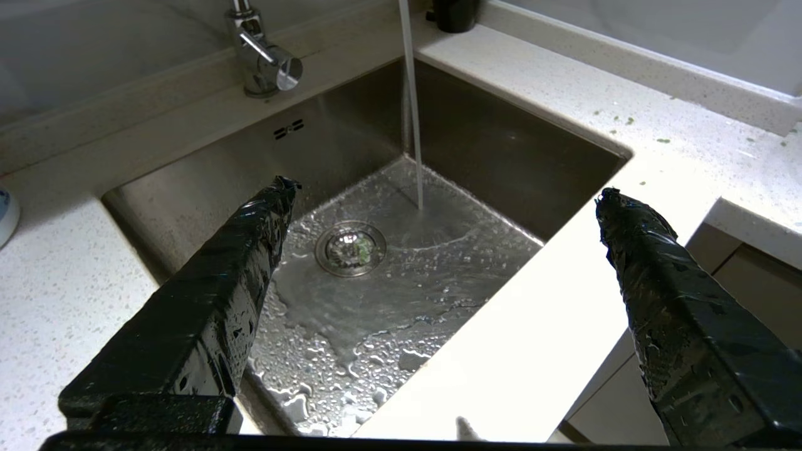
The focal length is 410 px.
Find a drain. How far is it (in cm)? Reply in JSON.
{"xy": [352, 245], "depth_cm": 69.0}
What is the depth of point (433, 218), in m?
0.72
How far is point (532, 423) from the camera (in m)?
0.30
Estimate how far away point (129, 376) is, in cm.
6.8
